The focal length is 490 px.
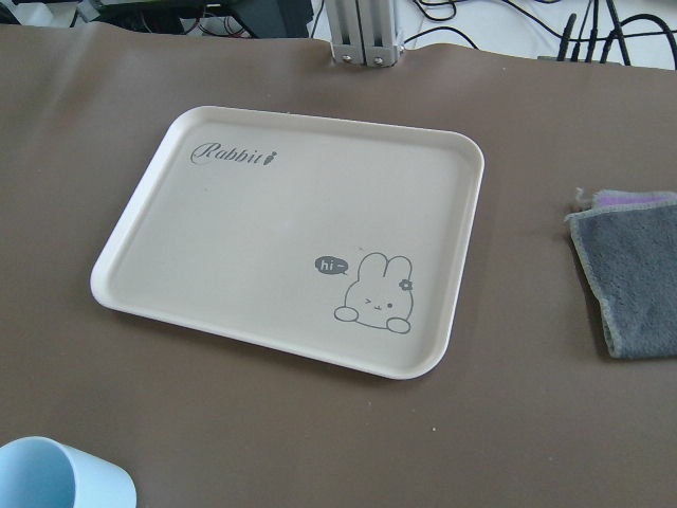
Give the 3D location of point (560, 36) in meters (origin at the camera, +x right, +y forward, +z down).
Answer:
(0.272, 0.603, -0.266)

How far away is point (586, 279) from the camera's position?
1.189 feet

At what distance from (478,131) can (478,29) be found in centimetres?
28.3

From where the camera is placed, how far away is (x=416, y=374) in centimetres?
34.2

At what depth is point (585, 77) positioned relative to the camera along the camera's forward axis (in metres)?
0.447

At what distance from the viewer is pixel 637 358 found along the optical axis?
33.2 cm

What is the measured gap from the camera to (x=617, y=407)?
320 mm

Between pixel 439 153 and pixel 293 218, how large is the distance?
0.141 meters

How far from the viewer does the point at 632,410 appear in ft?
1.044

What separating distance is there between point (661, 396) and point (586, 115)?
240 millimetres

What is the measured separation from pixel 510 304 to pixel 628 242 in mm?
97

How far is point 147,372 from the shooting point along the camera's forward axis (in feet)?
1.274

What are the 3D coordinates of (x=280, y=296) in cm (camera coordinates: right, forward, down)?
(-4.8, 39.8, 3.6)

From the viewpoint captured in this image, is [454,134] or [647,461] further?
[454,134]

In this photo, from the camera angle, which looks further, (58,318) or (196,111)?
(196,111)

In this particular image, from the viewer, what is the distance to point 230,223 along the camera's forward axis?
0.439 metres

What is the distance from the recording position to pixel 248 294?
0.404 meters

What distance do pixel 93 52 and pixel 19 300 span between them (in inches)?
12.57

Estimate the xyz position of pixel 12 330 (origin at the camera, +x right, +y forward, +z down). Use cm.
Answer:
(-28.7, 42.8, 6.9)

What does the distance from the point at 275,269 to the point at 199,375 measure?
103 millimetres

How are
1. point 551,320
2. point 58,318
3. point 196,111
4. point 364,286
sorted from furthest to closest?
point 196,111 > point 58,318 > point 364,286 > point 551,320

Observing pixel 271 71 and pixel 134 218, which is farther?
pixel 271 71

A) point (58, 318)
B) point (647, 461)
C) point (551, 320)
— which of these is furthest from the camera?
point (58, 318)
